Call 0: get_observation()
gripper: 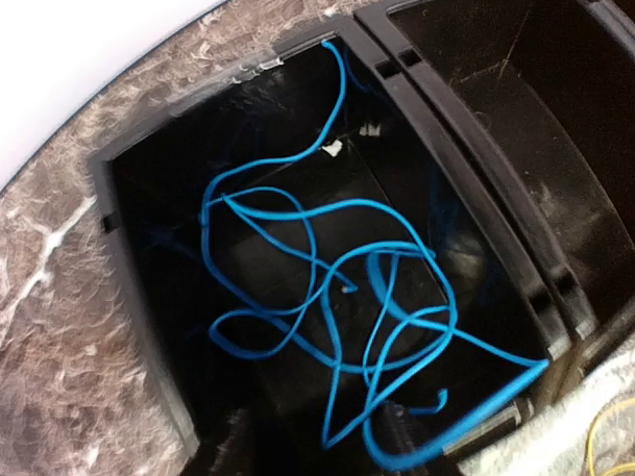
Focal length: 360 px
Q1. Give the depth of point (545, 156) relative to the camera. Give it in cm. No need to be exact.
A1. 17

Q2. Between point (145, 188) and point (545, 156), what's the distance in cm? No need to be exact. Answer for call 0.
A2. 21

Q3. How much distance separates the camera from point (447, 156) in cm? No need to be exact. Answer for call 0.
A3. 10

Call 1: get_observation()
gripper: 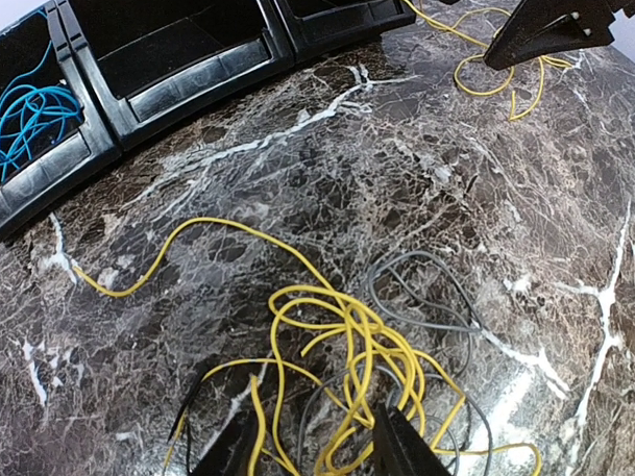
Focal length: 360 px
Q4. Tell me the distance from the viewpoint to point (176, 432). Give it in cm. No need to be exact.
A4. 14

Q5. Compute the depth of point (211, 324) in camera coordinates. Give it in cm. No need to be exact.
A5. 16

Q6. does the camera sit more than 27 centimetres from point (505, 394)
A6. nope

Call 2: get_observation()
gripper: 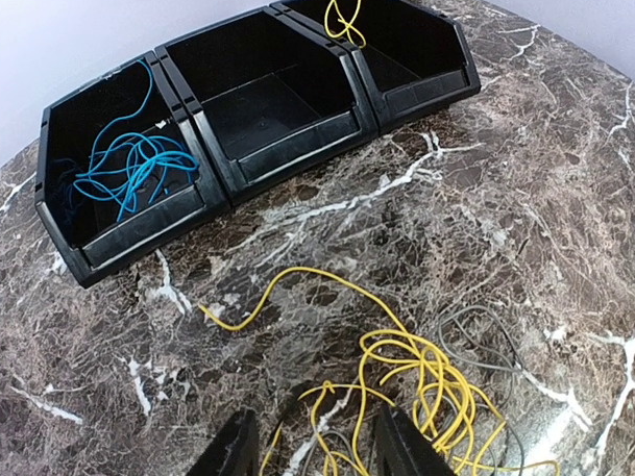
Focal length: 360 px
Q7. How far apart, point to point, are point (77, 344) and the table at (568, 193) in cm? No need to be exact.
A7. 40

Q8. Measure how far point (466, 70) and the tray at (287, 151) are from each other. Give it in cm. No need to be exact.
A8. 18

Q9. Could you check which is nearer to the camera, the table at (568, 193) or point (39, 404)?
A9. point (39, 404)

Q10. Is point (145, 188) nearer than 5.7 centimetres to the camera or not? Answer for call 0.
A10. nope

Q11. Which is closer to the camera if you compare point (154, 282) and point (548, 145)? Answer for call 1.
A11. point (154, 282)

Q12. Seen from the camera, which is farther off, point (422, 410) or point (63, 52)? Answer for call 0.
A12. point (63, 52)

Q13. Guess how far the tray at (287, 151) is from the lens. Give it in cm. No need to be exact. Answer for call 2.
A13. 24

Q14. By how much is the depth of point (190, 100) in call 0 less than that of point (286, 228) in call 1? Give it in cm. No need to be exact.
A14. 7

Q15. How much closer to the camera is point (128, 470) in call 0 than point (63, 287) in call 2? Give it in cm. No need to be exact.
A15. 7

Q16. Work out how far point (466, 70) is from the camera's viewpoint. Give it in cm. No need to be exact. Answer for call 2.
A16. 27

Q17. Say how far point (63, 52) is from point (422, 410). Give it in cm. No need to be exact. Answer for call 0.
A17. 34

